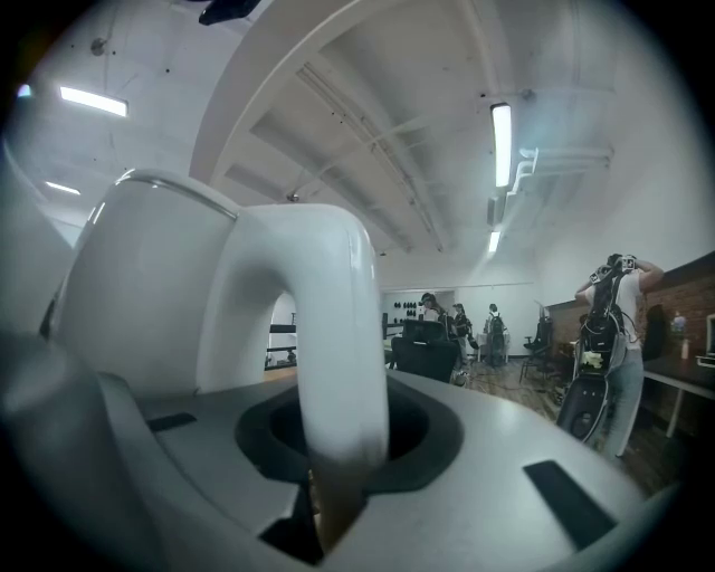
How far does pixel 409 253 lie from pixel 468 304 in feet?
8.67

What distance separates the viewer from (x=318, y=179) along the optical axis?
9.492ft

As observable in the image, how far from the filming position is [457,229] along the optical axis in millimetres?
4041

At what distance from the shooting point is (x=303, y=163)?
240.9cm

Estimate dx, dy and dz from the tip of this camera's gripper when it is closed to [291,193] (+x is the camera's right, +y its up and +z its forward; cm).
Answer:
(-103.8, 143.7, 225.6)

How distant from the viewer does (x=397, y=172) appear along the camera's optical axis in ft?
7.66

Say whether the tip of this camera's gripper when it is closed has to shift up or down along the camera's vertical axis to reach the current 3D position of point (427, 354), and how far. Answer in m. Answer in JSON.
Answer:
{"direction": "down", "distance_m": 0.493}

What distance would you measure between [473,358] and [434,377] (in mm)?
4298

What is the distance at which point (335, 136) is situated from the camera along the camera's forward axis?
201.2cm

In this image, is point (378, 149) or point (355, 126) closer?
point (355, 126)

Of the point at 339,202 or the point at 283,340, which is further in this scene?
the point at 283,340

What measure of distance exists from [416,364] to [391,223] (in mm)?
3950

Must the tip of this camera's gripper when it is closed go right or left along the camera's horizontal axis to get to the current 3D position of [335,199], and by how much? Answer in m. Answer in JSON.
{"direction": "left", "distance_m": 0.496}

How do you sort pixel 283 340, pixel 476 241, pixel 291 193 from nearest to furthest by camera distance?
1. pixel 291 193
2. pixel 476 241
3. pixel 283 340

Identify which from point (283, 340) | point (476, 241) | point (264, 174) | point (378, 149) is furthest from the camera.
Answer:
point (283, 340)

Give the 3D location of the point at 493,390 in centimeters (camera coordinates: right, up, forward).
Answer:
(225.6, -180.9, 206.4)

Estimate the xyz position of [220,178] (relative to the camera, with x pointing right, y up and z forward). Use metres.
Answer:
(-2.897, 2.198, 2.631)

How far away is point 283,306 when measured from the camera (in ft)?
23.17

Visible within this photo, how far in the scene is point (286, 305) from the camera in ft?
23.30

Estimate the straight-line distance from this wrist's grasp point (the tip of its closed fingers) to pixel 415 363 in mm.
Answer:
1360

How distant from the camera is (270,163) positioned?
8.357ft

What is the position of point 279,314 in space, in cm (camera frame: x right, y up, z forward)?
(-343.1, -142.9, 695.9)

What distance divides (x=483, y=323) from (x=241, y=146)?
23.123 ft

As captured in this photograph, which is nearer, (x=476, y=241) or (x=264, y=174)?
(x=264, y=174)

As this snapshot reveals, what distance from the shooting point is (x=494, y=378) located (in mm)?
2560

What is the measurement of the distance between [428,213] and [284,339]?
23.665 ft

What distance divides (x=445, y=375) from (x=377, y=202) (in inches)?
139.54
